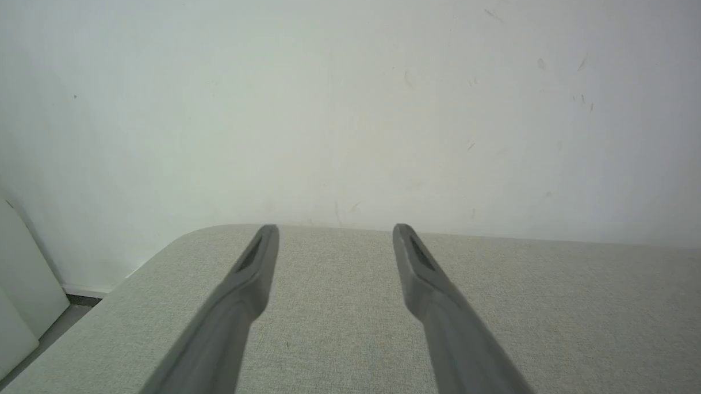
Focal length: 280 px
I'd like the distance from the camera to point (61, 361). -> Depth: 24.8 cm.
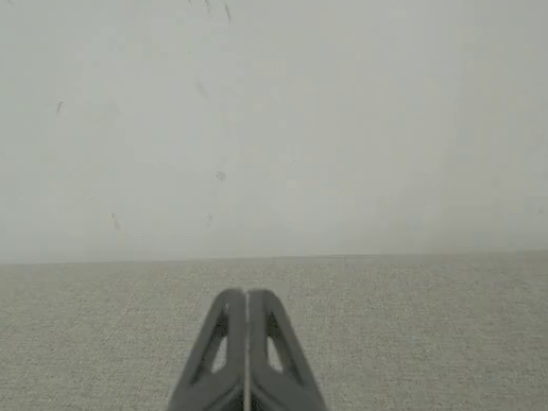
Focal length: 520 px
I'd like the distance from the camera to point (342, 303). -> Depth: 37.3 cm.
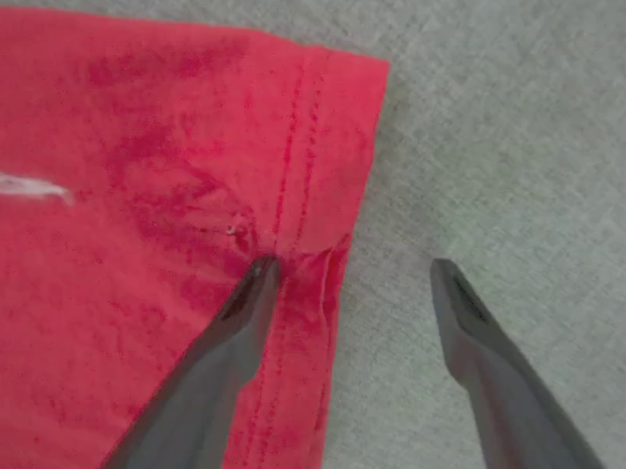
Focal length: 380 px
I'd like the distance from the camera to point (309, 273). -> Depth: 9.9 cm.
